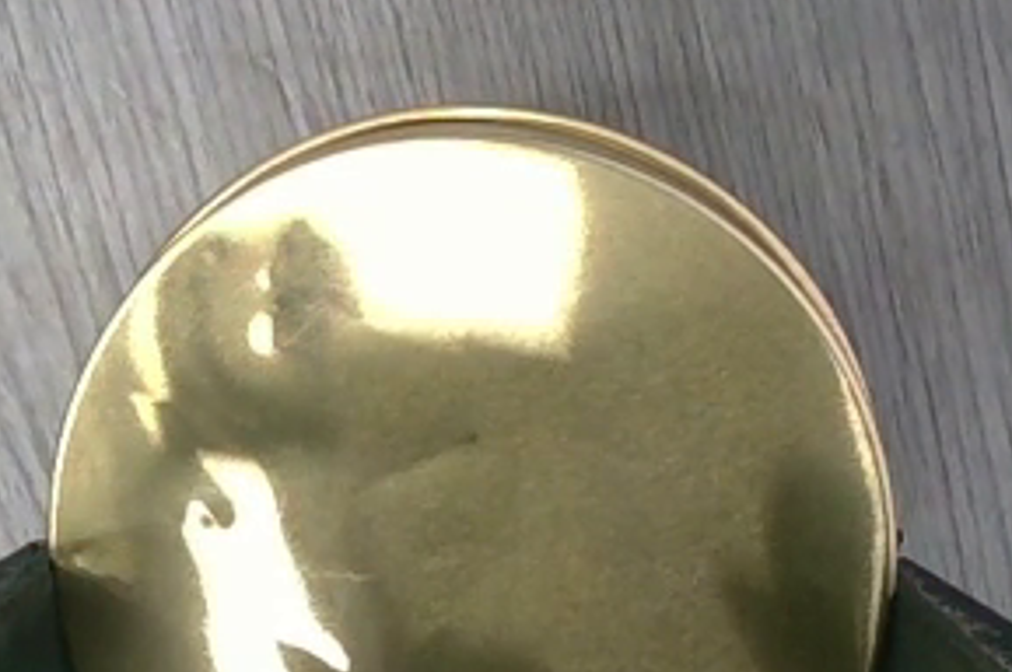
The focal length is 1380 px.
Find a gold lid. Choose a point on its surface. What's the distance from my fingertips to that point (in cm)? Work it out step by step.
Where the fingertips would meet: at (476, 595), depth ~ 14.9 cm
Gold lid: at (477, 516), depth ~ 12.8 cm
Forward = object depth - fingertip depth = 12.8 - 14.9 = -2.1 cm
Right of the fingertips ~ 0.0 cm
Down from the fingertips ~ -1.0 cm
Total distance = sqrt(forward**2 + right**2 + down**2) = sqrt((-2.1)**2 + 0.0**2 + (-1.0)**2) = 2.3 cm
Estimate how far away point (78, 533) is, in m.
0.133
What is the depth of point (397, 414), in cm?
12.6
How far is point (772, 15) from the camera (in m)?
0.199
